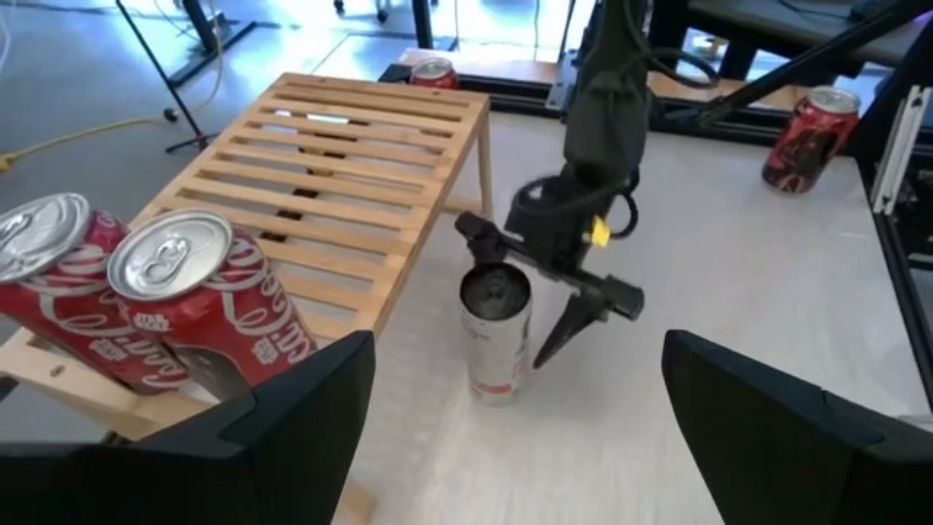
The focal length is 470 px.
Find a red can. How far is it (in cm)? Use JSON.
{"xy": [60, 238], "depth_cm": 21.3}
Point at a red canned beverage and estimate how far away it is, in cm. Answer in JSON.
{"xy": [201, 298], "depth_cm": 20.3}
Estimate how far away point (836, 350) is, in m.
0.477
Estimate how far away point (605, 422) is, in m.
0.445
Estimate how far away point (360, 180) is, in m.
0.427
